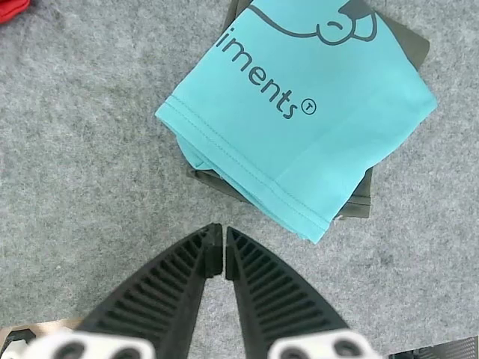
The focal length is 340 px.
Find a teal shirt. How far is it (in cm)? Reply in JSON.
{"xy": [308, 91], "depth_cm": 24.5}
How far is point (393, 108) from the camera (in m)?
0.25
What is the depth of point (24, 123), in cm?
24.1
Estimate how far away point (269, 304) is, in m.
0.09
